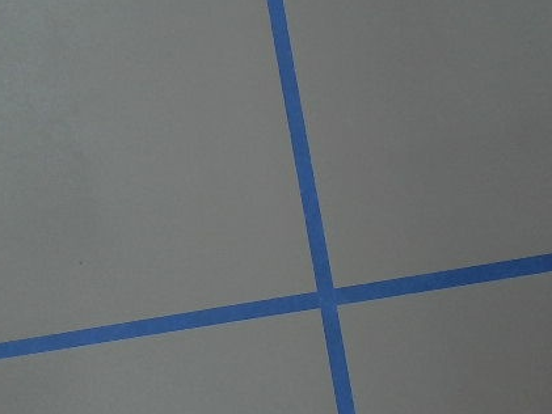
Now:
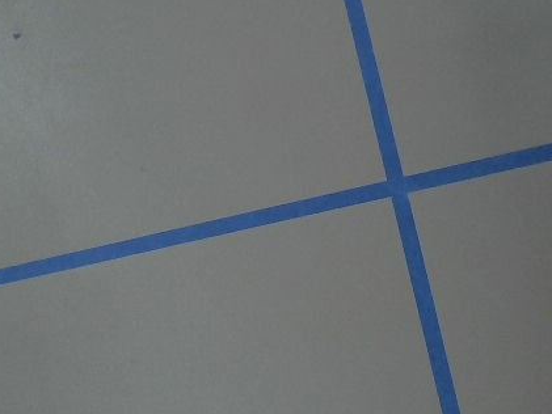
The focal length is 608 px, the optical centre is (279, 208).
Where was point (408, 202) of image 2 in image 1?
[336, 314]
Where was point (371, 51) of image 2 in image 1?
[309, 162]
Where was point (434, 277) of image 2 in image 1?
[358, 391]
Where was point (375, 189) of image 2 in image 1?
[305, 299]
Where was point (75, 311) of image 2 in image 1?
[8, 398]
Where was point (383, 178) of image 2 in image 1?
[313, 289]
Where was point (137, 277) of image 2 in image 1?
[69, 369]
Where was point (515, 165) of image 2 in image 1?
[444, 285]
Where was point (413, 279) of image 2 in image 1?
[337, 392]
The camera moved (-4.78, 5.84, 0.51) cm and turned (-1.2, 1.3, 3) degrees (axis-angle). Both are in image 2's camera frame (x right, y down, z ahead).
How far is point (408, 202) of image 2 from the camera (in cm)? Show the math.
In image 1: (336, 314)
Lens distortion: small
Corrected for the turn = (336, 314) rotated by (1.2, -1.3, -3) degrees = (327, 298)
Parallax in y = 298 - 202 = 96 px
Pixels from centre = 298 - 208 = 90 px
Depth = (focal length × move down - pixels from centre × move ahead) / parallax = (608 × 5.84 - 90 × 0.51) / 96 = (3550.72 - 45.9) / 96 = 3504.82 / 96 = 36.5 cm
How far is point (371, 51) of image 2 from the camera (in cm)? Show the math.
In image 1: (309, 162)
Lens distortion: small
Corrected for the turn = (309, 162) rotated by (1.2, -1.3, -3) degrees = (292, 148)
Parallax in y = 148 - 51 = 97 px
Pixels from centre = 148 - 208 = -60 px
Depth = (focal length × move down - pixels from centre × move ahead) / parallax = (608 × 5.84 - (-60) × 0.51) / 97 = (3550.72 - (-30.6)) / 97 = 3581.32 / 97 = 36.9 cm
